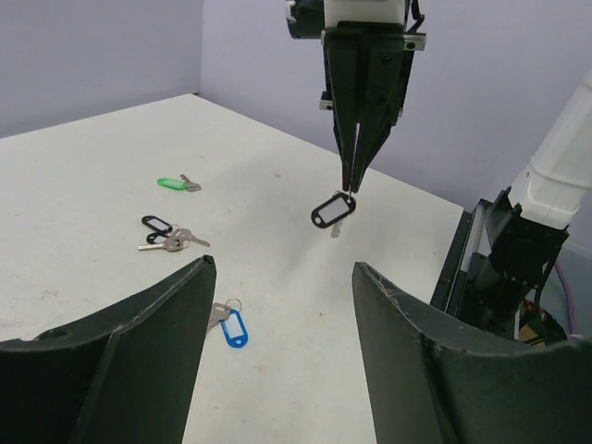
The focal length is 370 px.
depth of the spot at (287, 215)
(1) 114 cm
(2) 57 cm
2
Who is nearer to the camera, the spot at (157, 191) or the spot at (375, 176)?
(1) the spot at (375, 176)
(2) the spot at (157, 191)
2
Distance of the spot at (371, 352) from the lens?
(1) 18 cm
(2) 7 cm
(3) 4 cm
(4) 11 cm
4
